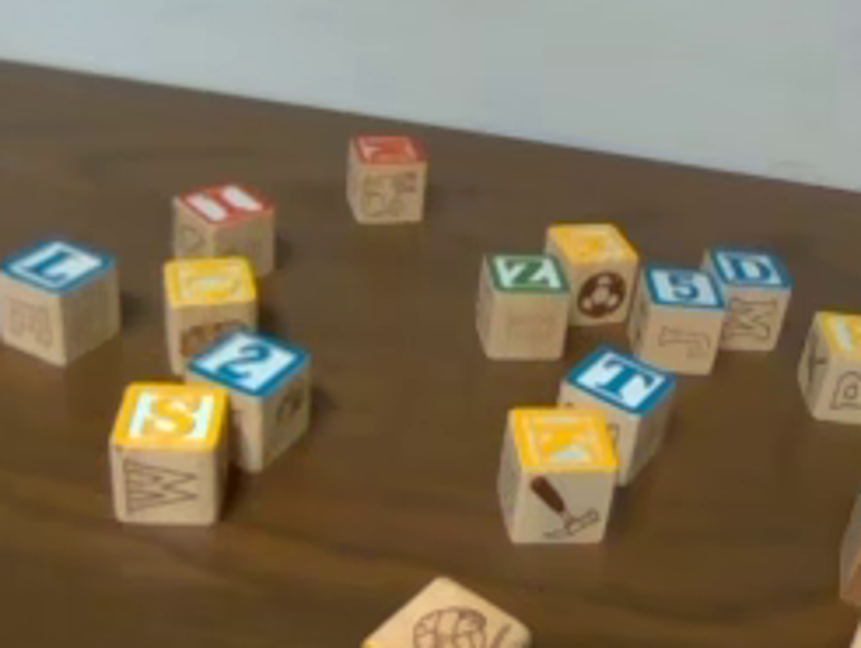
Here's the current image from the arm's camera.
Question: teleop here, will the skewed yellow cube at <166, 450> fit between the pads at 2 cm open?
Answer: no

